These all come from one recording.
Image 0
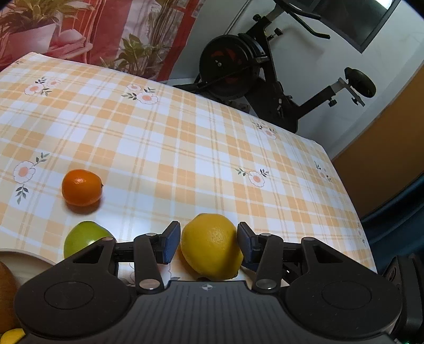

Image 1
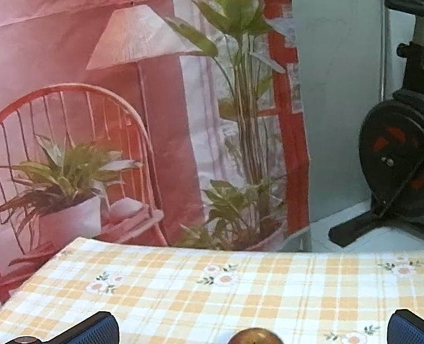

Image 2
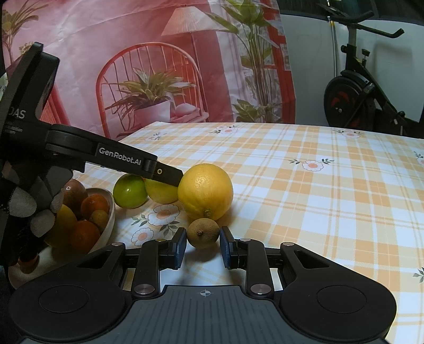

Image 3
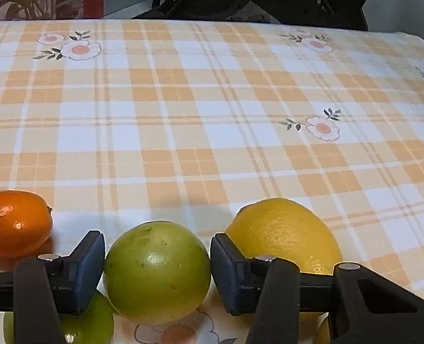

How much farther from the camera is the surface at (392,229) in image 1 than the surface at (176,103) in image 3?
49.4 in.
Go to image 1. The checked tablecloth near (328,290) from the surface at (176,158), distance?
21.2 in.
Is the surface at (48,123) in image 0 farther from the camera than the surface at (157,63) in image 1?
No.
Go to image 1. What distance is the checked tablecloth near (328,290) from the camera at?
21.4 in.
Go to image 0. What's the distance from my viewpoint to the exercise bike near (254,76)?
42.4 in.
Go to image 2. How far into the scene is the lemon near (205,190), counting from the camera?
6.9 in.
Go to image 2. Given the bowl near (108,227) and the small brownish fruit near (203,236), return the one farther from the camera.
The bowl.
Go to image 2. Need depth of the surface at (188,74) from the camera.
26.6 in.
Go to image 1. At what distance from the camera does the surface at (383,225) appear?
62.2 in.
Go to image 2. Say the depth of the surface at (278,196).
8.3 in.
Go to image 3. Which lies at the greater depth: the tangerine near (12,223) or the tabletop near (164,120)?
The tabletop.
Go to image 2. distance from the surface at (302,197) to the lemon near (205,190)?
4.3 in.
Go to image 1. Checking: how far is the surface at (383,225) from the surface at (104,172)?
46.7 in.
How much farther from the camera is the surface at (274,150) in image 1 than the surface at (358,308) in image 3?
42.4 in.
